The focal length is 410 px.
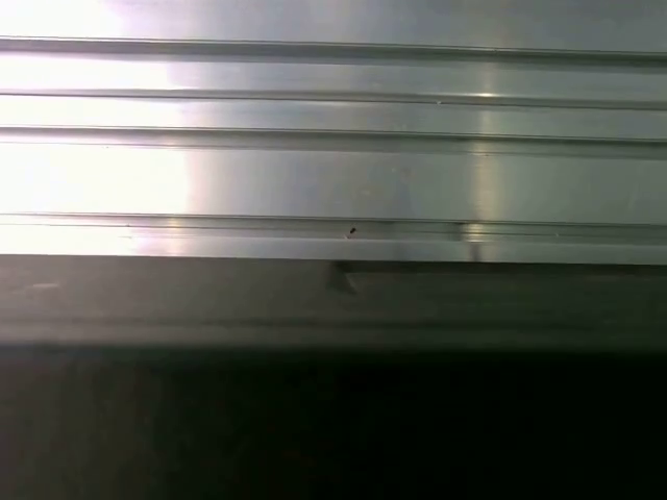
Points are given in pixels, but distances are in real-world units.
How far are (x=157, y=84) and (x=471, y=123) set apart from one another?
14.9cm

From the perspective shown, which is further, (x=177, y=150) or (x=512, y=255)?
(x=512, y=255)

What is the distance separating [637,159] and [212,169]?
0.215 metres

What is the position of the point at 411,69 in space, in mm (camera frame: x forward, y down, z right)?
(190, -86, 36)

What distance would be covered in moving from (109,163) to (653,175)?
0.902 ft

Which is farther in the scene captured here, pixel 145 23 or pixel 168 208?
pixel 168 208

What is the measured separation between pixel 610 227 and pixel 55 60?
28.7cm

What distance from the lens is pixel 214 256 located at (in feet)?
0.722

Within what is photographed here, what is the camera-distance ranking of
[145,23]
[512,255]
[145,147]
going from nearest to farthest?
[145,23] < [145,147] < [512,255]

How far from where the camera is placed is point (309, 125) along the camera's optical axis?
197 mm

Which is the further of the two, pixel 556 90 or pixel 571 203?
pixel 571 203

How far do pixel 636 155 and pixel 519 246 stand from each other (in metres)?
0.072

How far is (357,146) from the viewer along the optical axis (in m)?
0.203

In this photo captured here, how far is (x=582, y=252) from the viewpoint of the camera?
0.221m

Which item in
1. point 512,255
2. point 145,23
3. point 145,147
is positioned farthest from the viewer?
point 512,255

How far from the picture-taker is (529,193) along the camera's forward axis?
8.39 inches

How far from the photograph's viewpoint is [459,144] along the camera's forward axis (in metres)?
0.205

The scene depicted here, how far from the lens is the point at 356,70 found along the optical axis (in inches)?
7.45

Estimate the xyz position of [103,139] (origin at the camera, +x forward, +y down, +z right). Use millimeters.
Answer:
(198, -57, -111)

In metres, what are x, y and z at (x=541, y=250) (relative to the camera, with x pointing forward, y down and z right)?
(0.221, -0.003, 0.113)

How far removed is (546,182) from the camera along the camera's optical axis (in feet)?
0.694

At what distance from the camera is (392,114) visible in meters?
0.197

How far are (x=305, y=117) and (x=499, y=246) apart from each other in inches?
4.79
